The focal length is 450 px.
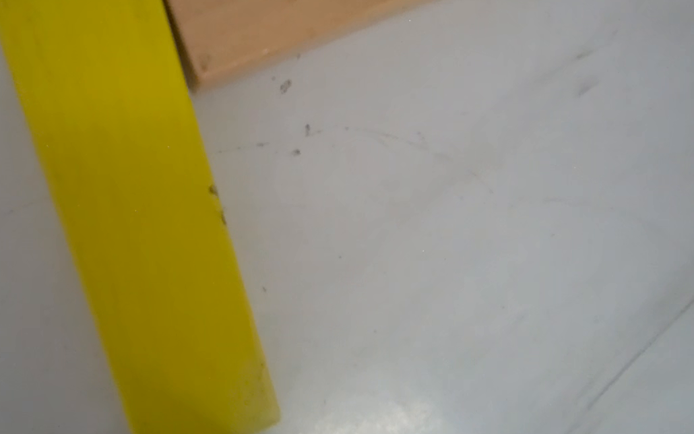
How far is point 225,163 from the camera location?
9.6 centimetres

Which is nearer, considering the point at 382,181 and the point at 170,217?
the point at 170,217

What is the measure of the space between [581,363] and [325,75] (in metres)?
0.10

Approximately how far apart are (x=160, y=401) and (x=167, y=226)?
0.105 ft

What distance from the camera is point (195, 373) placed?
8.3 centimetres

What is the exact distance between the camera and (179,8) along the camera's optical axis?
7.8 centimetres

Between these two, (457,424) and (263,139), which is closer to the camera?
(263,139)

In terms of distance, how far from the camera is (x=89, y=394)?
0.09 metres

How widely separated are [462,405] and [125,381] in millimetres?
84

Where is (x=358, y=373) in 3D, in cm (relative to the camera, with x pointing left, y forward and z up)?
(-0.1, 11.2, -3.5)

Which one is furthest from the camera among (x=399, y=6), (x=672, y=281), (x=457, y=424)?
(x=672, y=281)

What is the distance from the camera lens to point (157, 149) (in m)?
0.08

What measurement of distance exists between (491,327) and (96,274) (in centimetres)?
9.6

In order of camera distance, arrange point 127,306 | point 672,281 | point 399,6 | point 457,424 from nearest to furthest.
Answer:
point 127,306
point 399,6
point 457,424
point 672,281

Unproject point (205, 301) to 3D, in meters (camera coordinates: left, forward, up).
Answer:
(0.027, 0.083, -0.015)

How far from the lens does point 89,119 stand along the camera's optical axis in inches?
2.82

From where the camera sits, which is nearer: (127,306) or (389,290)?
(127,306)

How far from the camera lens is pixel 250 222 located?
0.325ft

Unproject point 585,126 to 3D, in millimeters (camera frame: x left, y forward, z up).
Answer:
(-56, 132, 21)

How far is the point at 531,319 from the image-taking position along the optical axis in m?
0.13

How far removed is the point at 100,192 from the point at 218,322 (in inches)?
1.27

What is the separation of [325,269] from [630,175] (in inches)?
3.33

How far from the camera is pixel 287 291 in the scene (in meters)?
0.10
